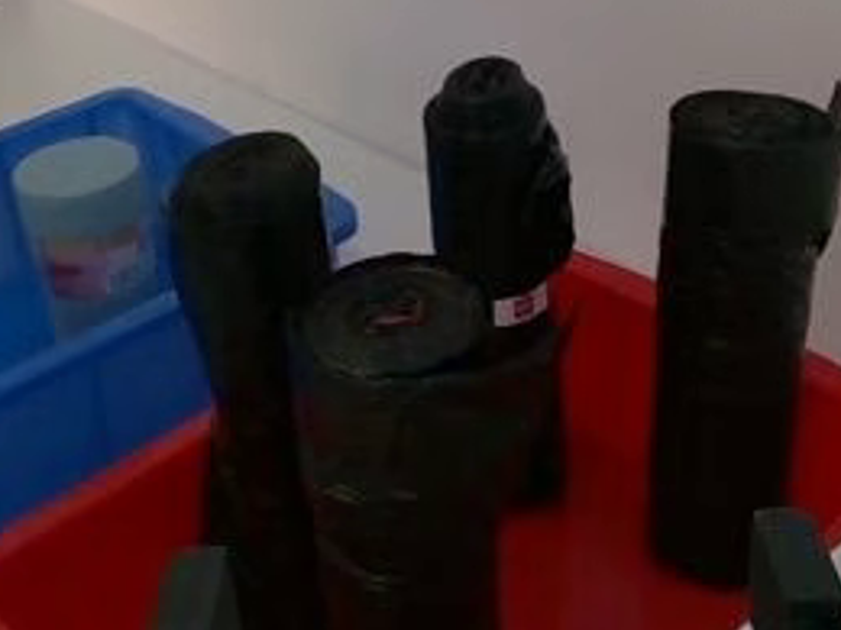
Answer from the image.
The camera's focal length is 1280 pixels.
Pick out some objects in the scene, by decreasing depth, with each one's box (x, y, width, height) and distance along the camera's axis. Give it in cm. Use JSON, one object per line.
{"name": "small jar", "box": [13, 136, 145, 203], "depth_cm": 49.5}
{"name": "black plastic bag roll", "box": [424, 58, 149, 446], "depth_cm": 37.8}

